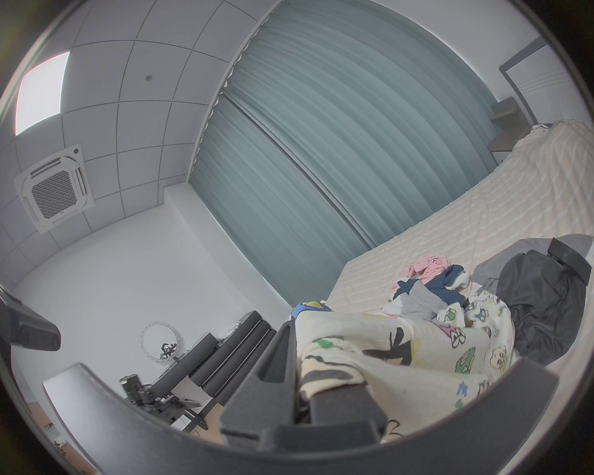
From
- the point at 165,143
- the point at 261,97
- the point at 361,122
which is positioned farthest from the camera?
the point at 165,143

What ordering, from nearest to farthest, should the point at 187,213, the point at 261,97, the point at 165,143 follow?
the point at 261,97, the point at 165,143, the point at 187,213

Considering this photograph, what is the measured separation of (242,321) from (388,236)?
2.038 meters

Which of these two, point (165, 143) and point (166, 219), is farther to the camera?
point (166, 219)

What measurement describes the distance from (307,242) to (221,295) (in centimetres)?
154.6

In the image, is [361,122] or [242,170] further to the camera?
[242,170]

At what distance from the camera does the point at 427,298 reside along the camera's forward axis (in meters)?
0.387

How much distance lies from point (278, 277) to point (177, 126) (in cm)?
245.7

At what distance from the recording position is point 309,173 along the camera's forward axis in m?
1.423

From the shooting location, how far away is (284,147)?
4.696 feet

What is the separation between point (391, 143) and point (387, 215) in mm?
587

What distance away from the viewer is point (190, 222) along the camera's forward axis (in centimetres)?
211.1

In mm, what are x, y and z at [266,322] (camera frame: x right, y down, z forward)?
(-434, 1200, 2087)

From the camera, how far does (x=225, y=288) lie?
7.311ft

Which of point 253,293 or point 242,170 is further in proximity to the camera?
point 253,293

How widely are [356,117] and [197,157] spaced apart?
90.60 inches

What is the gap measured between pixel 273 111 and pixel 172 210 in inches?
83.67

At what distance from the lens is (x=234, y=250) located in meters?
2.352

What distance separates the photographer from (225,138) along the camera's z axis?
5.617 feet

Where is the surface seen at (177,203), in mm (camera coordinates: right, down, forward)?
(-1853, -529, 2112)

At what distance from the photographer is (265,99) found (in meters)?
1.287

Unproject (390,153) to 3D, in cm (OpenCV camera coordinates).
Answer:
(73.2, -66.2, 106.0)

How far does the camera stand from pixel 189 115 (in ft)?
4.811
